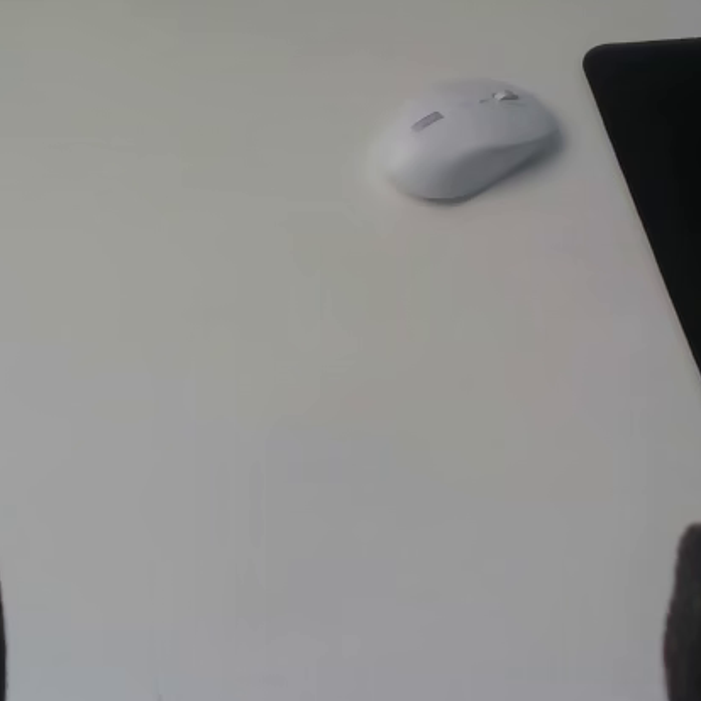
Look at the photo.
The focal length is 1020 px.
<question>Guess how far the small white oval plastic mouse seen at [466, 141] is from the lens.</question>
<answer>I'd say 53 centimetres.</answer>
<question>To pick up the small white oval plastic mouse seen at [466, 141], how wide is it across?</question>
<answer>About 6 centimetres.</answer>
